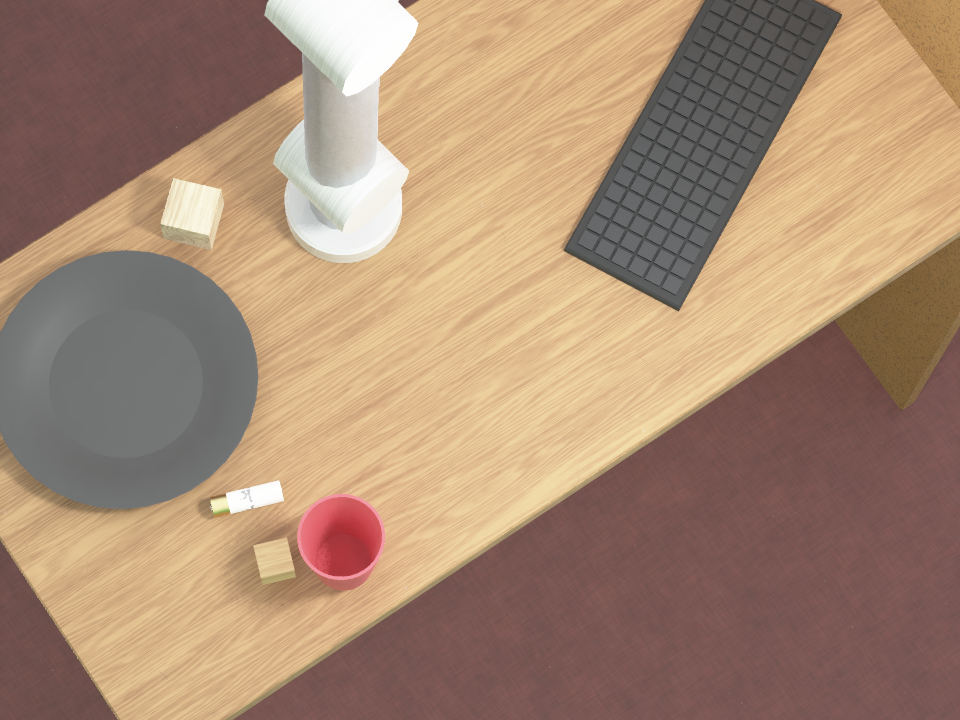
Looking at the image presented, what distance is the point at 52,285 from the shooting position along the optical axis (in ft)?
10.306

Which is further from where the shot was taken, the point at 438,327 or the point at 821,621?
the point at 821,621

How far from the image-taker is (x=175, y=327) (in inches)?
123.99

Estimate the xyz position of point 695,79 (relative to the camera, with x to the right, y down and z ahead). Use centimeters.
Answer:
(21.8, -28.4, 321.6)

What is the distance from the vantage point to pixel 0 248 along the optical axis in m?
4.069

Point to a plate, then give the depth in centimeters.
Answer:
[125,379], 313.4 centimeters

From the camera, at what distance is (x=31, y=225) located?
4.078 meters

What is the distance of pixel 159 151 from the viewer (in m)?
4.108

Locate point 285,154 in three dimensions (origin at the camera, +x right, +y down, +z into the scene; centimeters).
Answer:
(-18.6, -19.7, 304.1)

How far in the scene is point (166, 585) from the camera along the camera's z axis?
10.119 ft

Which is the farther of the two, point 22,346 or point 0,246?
point 0,246

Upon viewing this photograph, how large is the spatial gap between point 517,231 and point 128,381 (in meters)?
0.416

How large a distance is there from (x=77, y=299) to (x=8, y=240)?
3.122ft

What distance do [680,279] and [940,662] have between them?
3.229 ft

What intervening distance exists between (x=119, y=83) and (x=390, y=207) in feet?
3.508

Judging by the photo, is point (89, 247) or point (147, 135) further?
point (147, 135)

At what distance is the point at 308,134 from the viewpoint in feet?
9.627

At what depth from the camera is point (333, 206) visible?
3.031m

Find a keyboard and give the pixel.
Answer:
(700, 142)
